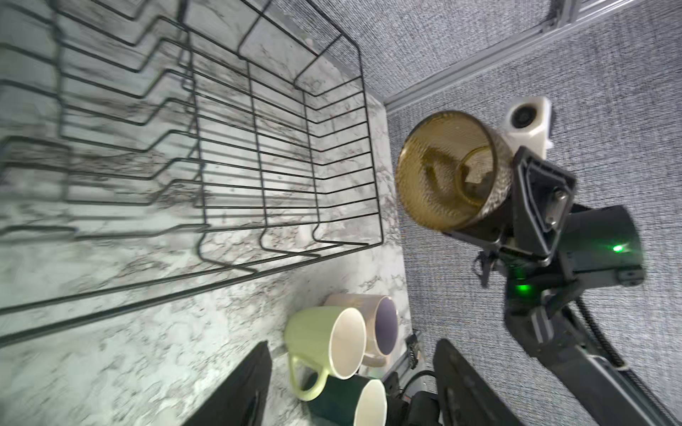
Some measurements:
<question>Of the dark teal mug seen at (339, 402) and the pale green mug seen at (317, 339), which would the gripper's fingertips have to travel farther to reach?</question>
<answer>dark teal mug</answer>
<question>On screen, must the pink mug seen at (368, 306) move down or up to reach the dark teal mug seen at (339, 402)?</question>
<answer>down</answer>
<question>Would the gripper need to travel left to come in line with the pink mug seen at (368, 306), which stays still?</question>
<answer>Nope.</answer>
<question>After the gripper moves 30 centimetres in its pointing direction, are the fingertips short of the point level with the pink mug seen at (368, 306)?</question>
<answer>Nope.</answer>
